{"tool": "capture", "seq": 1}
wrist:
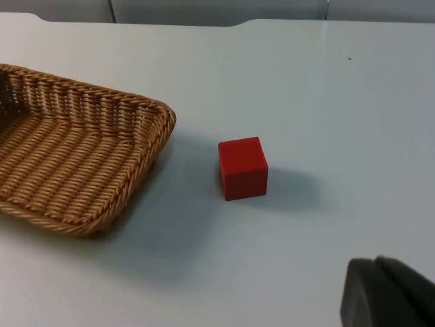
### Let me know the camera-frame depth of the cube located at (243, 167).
Approximately 18.1 in.

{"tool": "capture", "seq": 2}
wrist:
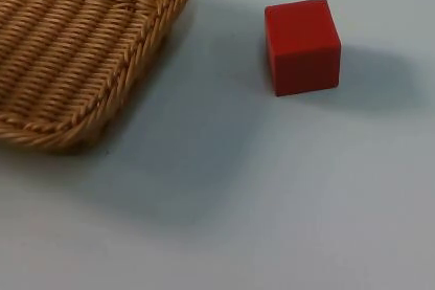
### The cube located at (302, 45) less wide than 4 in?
Yes.

